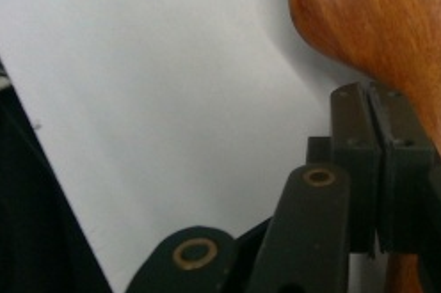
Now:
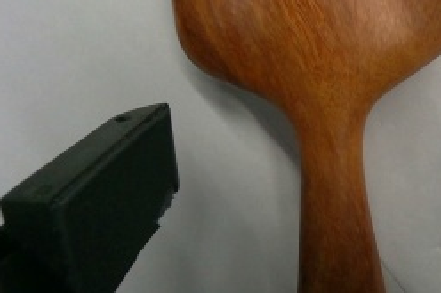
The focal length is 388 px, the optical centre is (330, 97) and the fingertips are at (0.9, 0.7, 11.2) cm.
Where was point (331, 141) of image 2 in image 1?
[435, 120]
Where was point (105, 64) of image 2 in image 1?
[206, 36]
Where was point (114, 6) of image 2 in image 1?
out of view
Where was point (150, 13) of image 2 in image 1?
out of view
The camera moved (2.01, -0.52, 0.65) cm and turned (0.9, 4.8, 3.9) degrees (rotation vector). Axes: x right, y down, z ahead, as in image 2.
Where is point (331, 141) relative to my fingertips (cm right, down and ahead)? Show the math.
In image 1: (435, 120)
Lens distortion: small
With the camera's turn undone = (435, 120) rotated by (-0.9, -4.8, -3.9) degrees = (402, 120)
Disparity in x = 402 - 331 = 71 px
Pixels from centre = 402 - 330 = 72 px
Depth = (focal length × move right - pixels from centre × move ahead) / disparity = (388 × 2.01 - 72 × 0.65) / 71 = (779.88 - 46.8) / 71 = 733.08 / 71 = 10.3 cm
Right of the camera = (x - centre x) × depth / focal length = (331 - 330) × 10.3 / 388 = 0.0 cm
Down from the camera = (y - centre y) × depth / focal length = (141 - 97) × 10.3 / 388 = 1.2 cm
Offset = (right, down, depth) - fingertips = (0.0, 1.2, 10.3) - (0.9, 0.7, 11.2) = (-0.9, 0.5, -0.9) cm
Would the fingertips close on that exact spot? yes
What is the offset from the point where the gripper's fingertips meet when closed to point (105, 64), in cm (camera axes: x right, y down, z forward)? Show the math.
In image 1: (206, 36)
Lens distortion: small
With the camera's turn undone = (206, 36) rotated by (-0.9, -4.8, -3.9) degrees = (166, 50)
Disparity in x = 166 - 105 = 61 px
Pixels from centre = 166 - 330 = -164 px
Depth = (focal length × move right - pixels from centre × move ahead) / disparity = (388 × 2.01 - (-164) × 0.65) / 61 = (779.88 - (-106.6)) / 61 = 886.48 / 61 = 14.5 cm
Right of the camera = (x - centre x) × depth / focal length = (105 - 330) × 14.5 / 388 = -8.4 cm
Down from the camera = (y - centre y) × depth / focal length = (64 - 97) × 14.5 / 388 = -1.2 cm
Offset = (right, down, depth) - fingertips = (-8.4, -1.2, 14.5) - (0.9, 0.7, 11.2) = (-9.3, -1.9, 3.3) cm
Would the fingertips close on that exact spot? no
